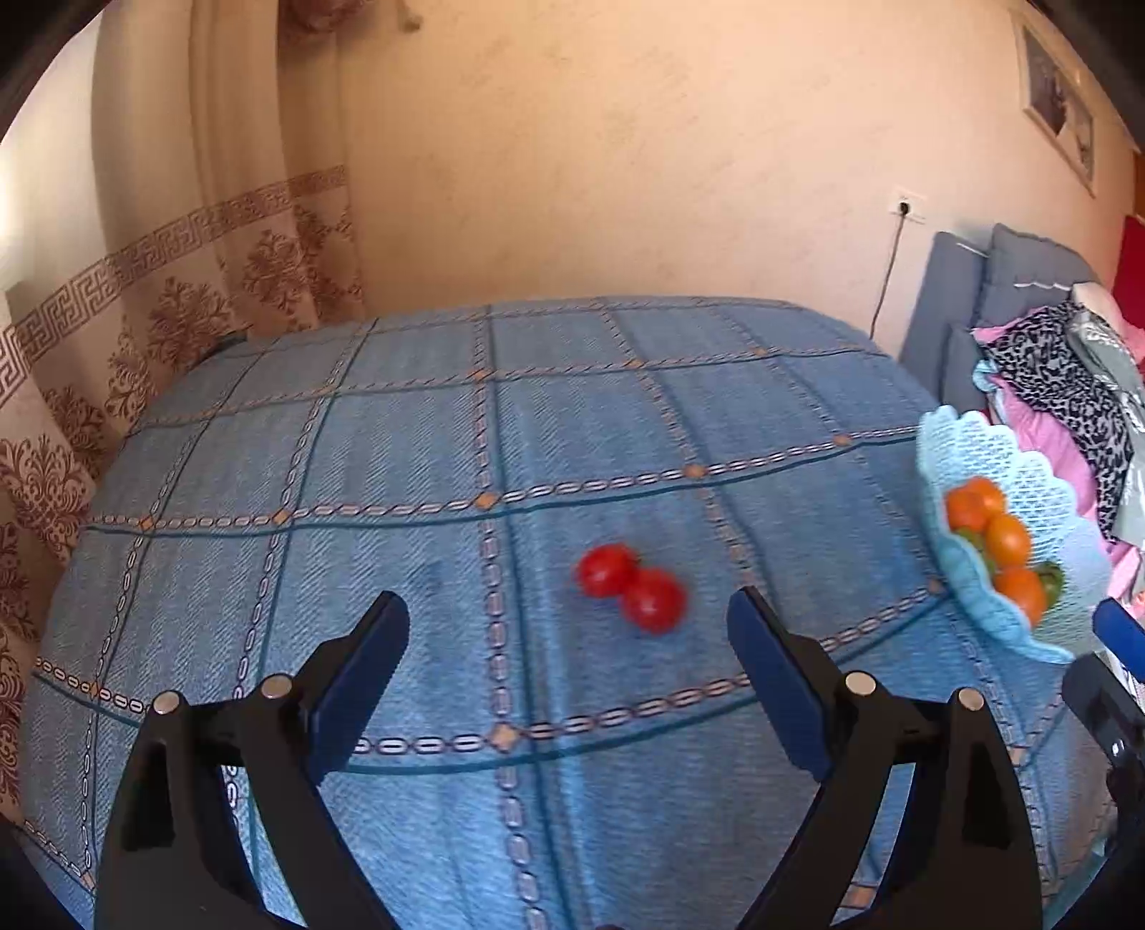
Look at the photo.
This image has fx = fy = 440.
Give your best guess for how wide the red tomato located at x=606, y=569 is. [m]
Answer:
0.028 m.
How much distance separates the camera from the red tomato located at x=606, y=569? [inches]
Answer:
7.6 in.
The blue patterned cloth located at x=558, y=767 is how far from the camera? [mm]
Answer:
145 mm.
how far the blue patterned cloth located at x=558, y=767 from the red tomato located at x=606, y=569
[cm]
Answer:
9.0 cm.
